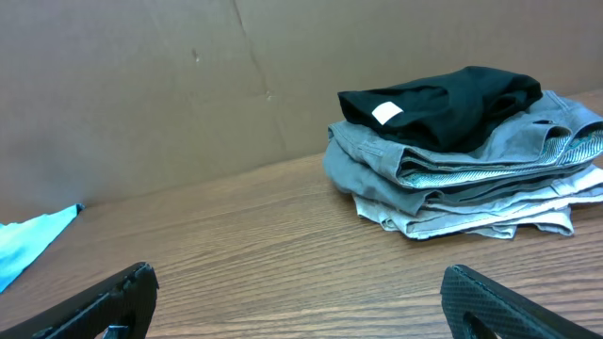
### How far must I translate sideways so my jaws align with the small white tag?
[A] left: 119 mm
[B] right: 119 mm
B

### Along the line the hand is pointing, how far ahead of the fingertips does the black garment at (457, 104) lie?
[A] 617 mm
[B] 281 mm
B

### Is the black garment on the gripper's right or left side?
[A] right
[B] left
A

### How far ahead of your fingertips is the small white tag, counting only the way the gripper faces?
[A] 345 mm
[B] 218 mm
A

